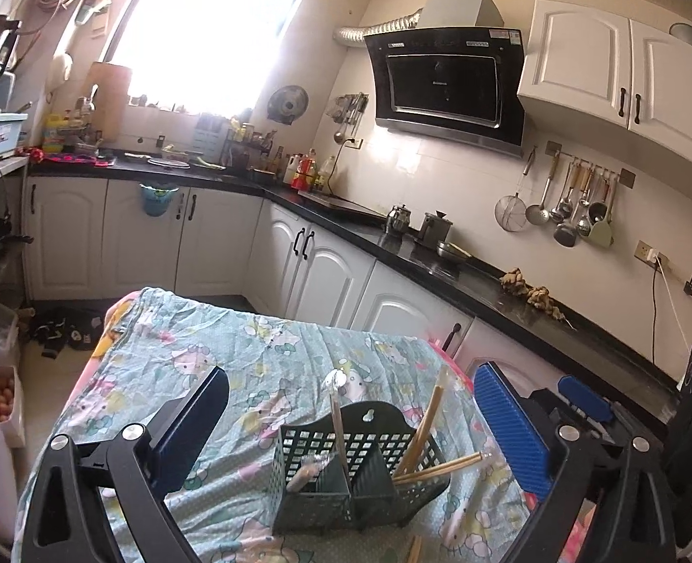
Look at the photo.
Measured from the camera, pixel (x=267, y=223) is 1.5 meters away.
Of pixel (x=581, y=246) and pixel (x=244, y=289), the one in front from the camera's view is pixel (x=581, y=246).
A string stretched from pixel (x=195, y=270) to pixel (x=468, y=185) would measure 1.4 meters.
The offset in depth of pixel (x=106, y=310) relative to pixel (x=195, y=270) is -0.3 meters.
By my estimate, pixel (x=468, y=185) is 1.3 meters from the camera.
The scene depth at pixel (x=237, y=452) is 0.3 meters.
